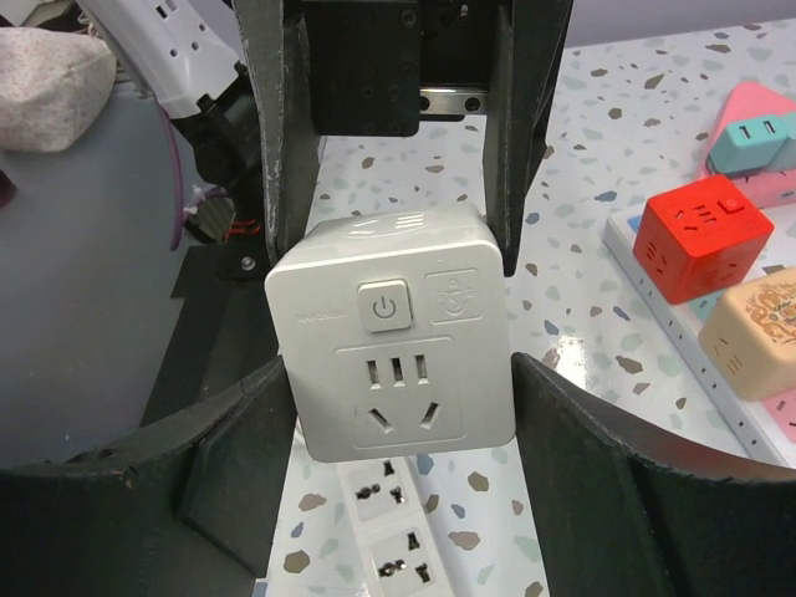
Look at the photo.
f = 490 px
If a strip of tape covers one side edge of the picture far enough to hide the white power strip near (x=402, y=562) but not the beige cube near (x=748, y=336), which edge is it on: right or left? left
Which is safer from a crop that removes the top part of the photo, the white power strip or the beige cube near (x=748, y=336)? the white power strip
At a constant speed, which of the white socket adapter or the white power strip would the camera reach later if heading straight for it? the white power strip
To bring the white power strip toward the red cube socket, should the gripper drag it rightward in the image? yes
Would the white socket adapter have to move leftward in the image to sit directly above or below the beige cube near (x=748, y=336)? no
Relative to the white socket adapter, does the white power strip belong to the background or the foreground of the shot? the background
